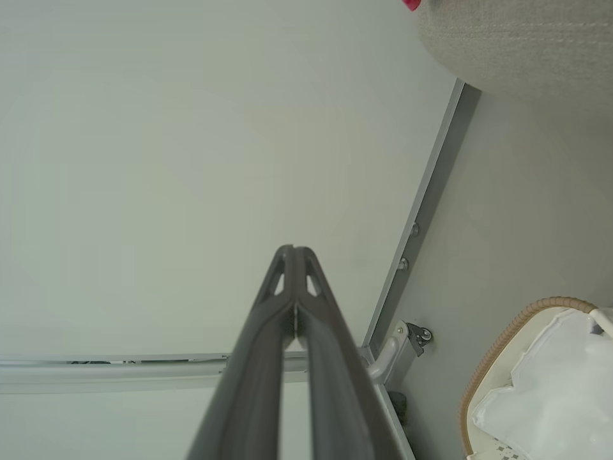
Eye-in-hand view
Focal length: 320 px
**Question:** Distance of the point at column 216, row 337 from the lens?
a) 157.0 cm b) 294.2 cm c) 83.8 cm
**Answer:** c

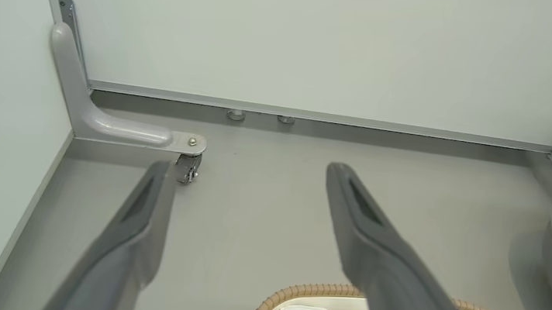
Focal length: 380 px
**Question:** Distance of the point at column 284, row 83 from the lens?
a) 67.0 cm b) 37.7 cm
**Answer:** a

